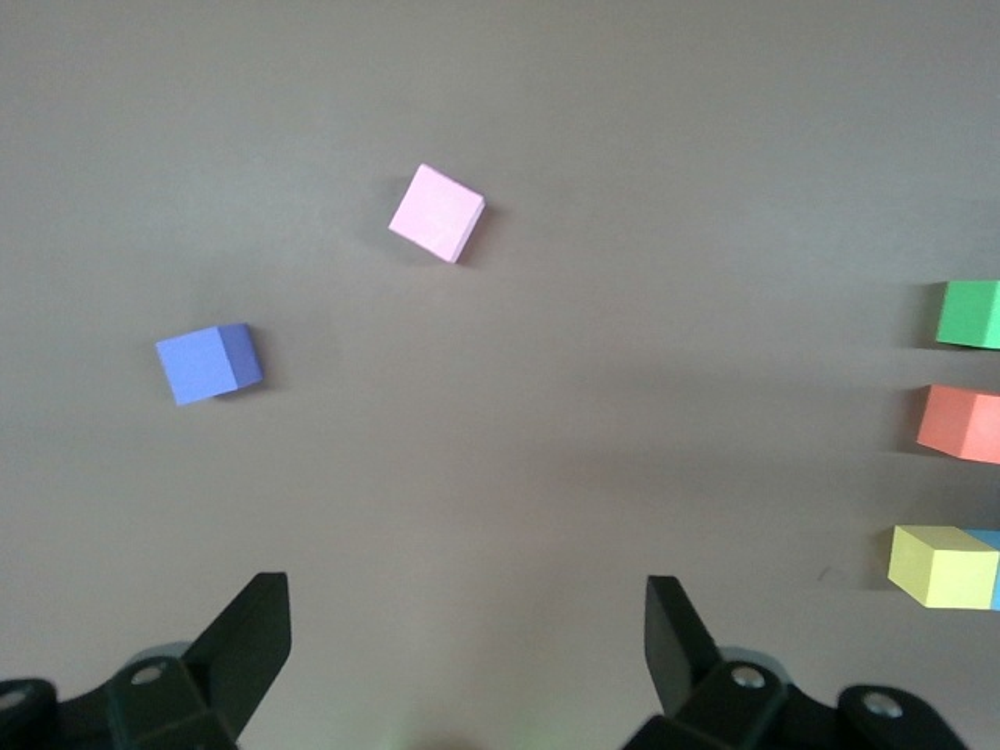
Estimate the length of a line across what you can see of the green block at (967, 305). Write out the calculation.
Real size ≈ 6.1 cm
Opposite edges: (967, 282), (967, 346)
Size in the image = 346 - 282 = 64 px
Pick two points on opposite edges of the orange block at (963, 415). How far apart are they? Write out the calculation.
Real size ≈ 6.3 cm
Opposite edges: (957, 456), (968, 390)
Size in the image = √((968 - 957)² + (456 - 390)²) = 67 px
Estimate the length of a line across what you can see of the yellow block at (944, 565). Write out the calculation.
Real size ≈ 8.3 cm
Opposite edges: (942, 607), (946, 526)
Size in the image = √((946 - 942)² + (607 - 526)²) = 81 px
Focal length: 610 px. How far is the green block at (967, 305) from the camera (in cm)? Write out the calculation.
Distance from the camera = focal length · real size / size in the image = 610 · 6.1 / 64 = 58.1 cm
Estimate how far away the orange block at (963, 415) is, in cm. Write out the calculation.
Distance from the camera = focal length · real size / size in the image = 610 · 6.3 / 67 = 57.4 cm
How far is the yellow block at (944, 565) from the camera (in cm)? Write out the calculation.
Distance from the camera = focal length · real size / size in the image = 610 · 8.3 / 81 = 62.5 cm
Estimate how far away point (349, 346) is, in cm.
60.5
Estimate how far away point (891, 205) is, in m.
0.578
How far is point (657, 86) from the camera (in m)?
0.562
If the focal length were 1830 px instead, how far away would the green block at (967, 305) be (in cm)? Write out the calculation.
Distance from the camera = focal length · real size / size in the image = 1830 · 6.1 / 64 = 174.4 cm
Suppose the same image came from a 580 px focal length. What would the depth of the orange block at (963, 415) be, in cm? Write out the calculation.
Distance from the camera = focal length · real size / size in the image = 580 · 6.3 / 67 = 54.5 cm
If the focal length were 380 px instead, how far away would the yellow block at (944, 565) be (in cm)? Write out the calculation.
Distance from the camera = focal length · real size / size in the image = 380 · 8.3 / 81 = 38.9 cm
